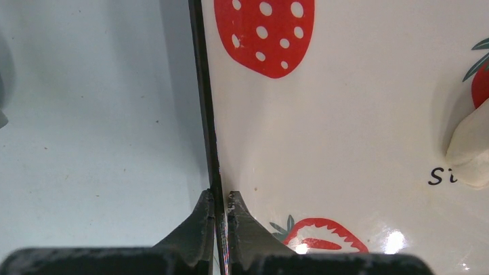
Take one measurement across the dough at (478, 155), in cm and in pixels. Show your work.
Physical size ≈ 4.3 cm
Opposite edges: (478, 107), (478, 188)
Apparent size = 188 - 107 = 81 px
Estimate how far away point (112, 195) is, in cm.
16.1
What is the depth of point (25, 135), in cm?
14.4
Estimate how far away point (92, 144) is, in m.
0.148
